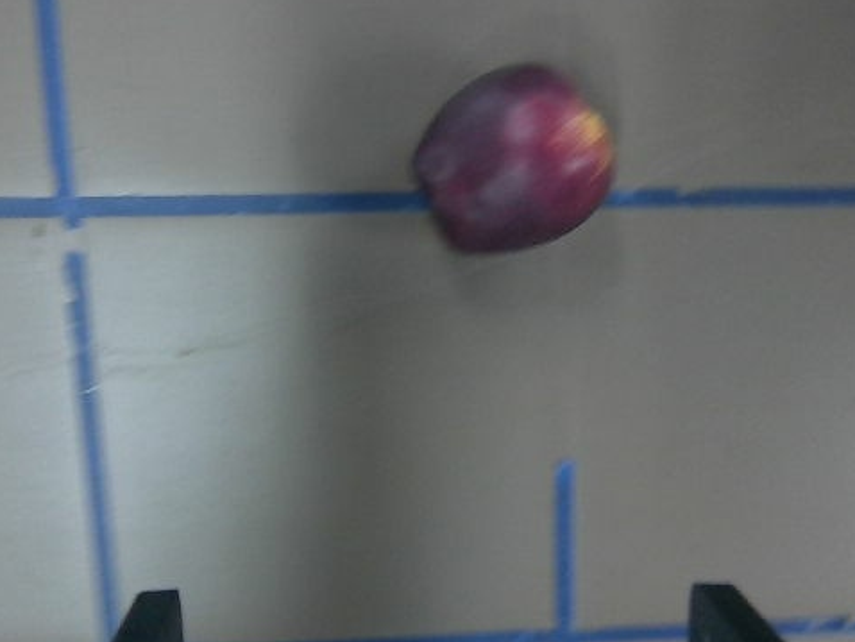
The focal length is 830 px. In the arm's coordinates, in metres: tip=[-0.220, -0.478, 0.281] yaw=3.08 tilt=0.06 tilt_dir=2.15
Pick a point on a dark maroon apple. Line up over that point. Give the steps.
Dark maroon apple: pixel (514, 161)
Going straight down, the gripper lands at: (375, 331)
Error right in the image ≈ 0.063 m
Error up in the image ≈ 0.087 m
Image right, in the arm's axes = (cos(yaw), sin(yaw)) = (cos(3.08), sin(3.08)) = (-0.998, 0.062)
Image up, in the arm's axes = (-sin(yaw), cos(yaw)) = (-0.062, -0.998)
Move = error right × image right + error up × image up = 0.063 × (-0.998, 0.062) + 0.087 × (-0.062, -0.998) = (-0.068, -0.083) m
Goal = tip + move = (-0.220, -0.478) + (-0.068, -0.083) = (-0.288, -0.561) m
Length of the move = √((-0.068)² + (-0.083)²) = 0.107 m
Lined up before the move (within 0.02 m)? 0.107 ≥ 0.02, so no
